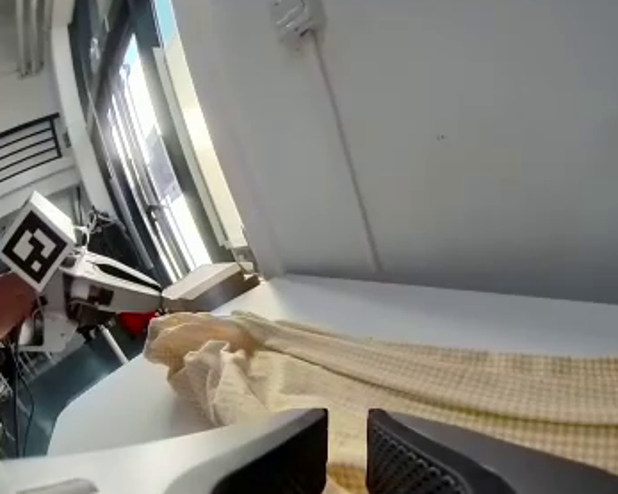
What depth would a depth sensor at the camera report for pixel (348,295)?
Around 46.1 centimeters
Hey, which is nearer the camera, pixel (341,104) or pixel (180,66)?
Pixel (341,104)
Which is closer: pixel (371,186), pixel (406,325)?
Pixel (406,325)
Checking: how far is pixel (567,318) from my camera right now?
Around 19.8 centimeters
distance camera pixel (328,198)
Around 53.4 centimeters
